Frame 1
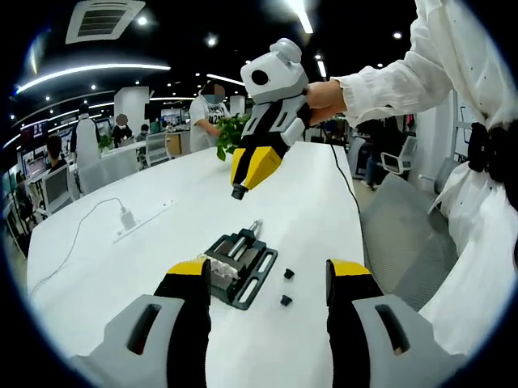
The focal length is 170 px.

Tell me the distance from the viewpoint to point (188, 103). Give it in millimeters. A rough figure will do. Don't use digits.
five thousand five hundred thirteen millimetres
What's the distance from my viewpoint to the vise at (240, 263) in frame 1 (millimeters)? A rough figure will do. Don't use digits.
two hundred sixty-six millimetres
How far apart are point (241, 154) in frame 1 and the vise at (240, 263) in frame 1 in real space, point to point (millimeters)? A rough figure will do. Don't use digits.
one hundred seventy-eight millimetres
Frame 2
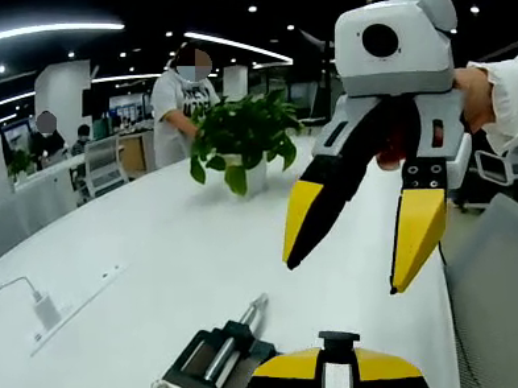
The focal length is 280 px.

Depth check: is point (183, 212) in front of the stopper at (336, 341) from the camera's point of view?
no
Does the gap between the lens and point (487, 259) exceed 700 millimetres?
no
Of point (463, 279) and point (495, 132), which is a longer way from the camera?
point (463, 279)
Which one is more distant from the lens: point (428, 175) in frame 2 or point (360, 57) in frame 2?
point (360, 57) in frame 2
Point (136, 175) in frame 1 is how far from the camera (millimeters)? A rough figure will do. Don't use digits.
eight hundred thirty-one millimetres
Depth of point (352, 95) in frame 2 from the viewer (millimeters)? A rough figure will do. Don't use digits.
one hundred eighty-eight millimetres
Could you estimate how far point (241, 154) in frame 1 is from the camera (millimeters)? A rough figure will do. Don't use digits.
two hundred three millimetres
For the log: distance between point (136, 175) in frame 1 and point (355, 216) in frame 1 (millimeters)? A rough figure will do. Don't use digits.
one thousand one hundred twenty-nine millimetres
